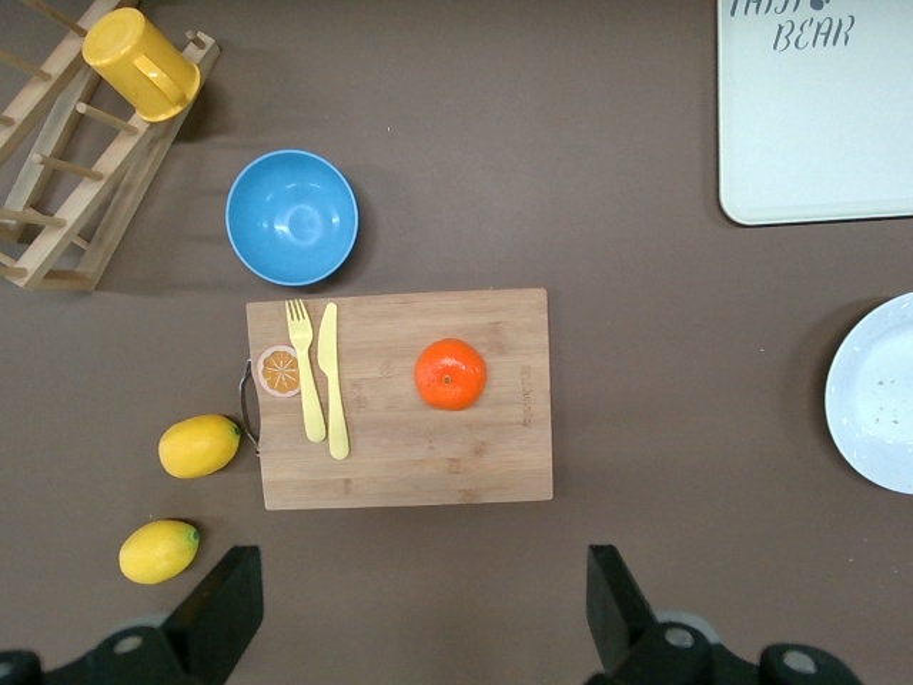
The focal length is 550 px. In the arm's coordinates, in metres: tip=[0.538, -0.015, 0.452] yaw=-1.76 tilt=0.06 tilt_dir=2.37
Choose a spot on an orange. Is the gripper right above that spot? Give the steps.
Orange: at (451, 374)
Going straight down, the gripper lands at: (464, 355)
Gap right in the picture: about -0.013 m
Gap up in the picture: about -0.018 m
Picture right, in the arm's axes = (cos(yaw), sin(yaw)) = (cos(-1.76), sin(-1.76)) = (-0.188, -0.982)
Picture up, in the arm's axes = (-sin(yaw), cos(yaw)) = (0.982, -0.188)
Move = gap right * picture right + gap up * picture up = -0.013 * (-0.188, -0.982) + (-0.018) * (0.982, -0.188) = (-0.015, 0.016) m
Goal = tip + move = (0.538, -0.015) + (-0.015, 0.016) = (0.523, 0.001) m
Length of the move = sqrt((-0.015)^2 + 0.016^2) = 0.022 m
Lined up (within 0.02 m)? 0.022 >= 0.02, so no
